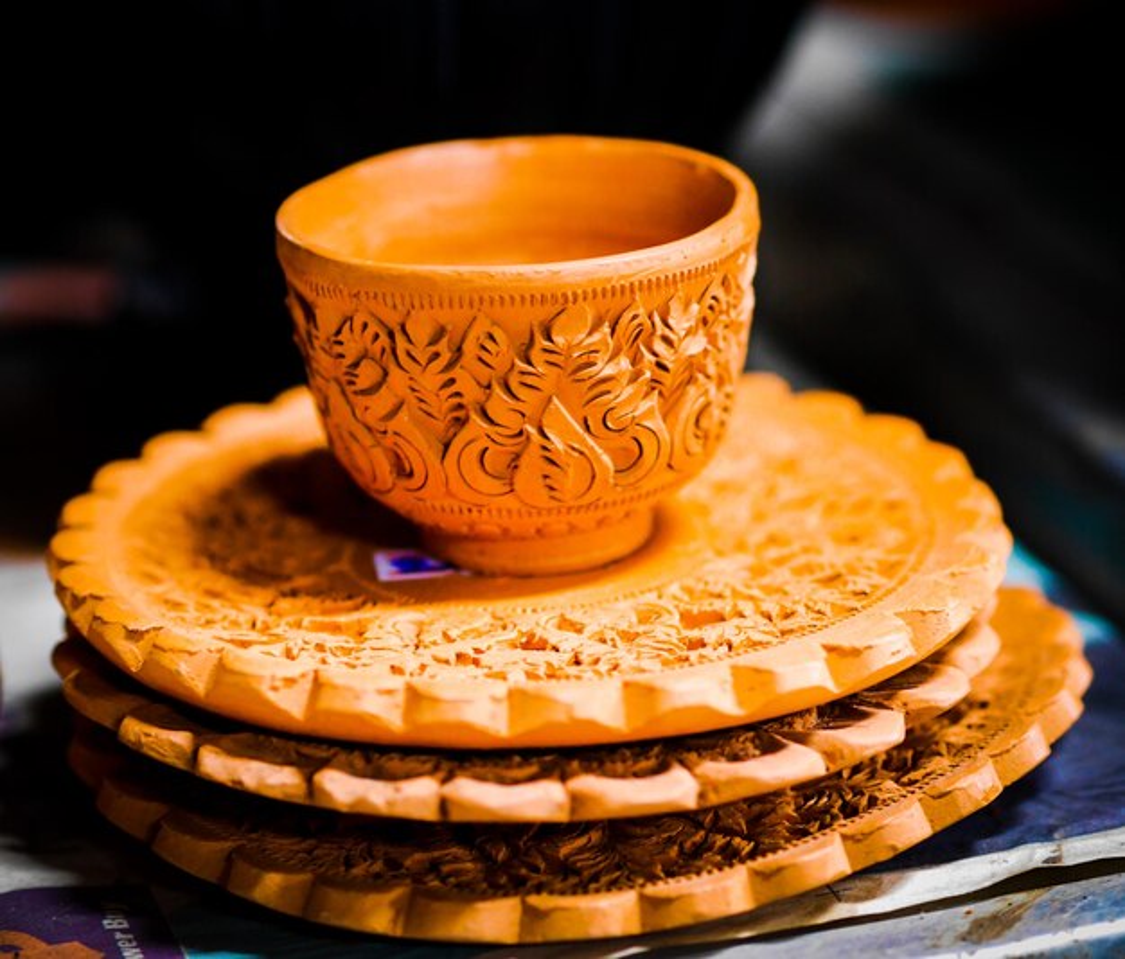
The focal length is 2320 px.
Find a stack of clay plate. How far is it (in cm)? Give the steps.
Pixel: (554, 685)
Opposite edges: (65, 692), (1086, 670)
Size in the image = √((1086 - 65)² + (692 - 670)²) = 1021 px
True size ≈ 23.1 cm
Depth = focal length · true size / size in the image = 2320 · 23.1 / 1021 = 52.5 cm
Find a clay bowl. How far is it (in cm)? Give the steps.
Pixel: (525, 334)
Opposite edges: (299, 342), (748, 324)
Size in the image = √((748 - 299)² + (342 - 324)²) = 449 px
True size ≈ 10.4 cm
Depth = focal length · true size / size in the image = 2320 · 10.4 / 449 = 53.7 cm
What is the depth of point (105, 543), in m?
0.58
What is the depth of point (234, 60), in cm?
67.0
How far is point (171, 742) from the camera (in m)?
0.51
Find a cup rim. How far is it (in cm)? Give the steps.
Pixel: (574, 268)
Opposite edges: (275, 228), (757, 211)
Size in the image = √((757 - 275)² + (228 - 211)²) = 482 px
True size ≈ 10.9 cm
Depth = focal length · true size / size in the image = 2320 · 10.9 / 482 = 52.5 cm
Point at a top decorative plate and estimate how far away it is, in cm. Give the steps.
Pixel: (532, 656)
Opposite edges: (65, 598), (1000, 570)
Size in the image = √((1000 - 65)² + (598 - 570)²) = 935 px
True size ≈ 22.2 cm
Depth = focal length · true size / size in the image = 2320 · 22.2 / 935 = 55.1 cm
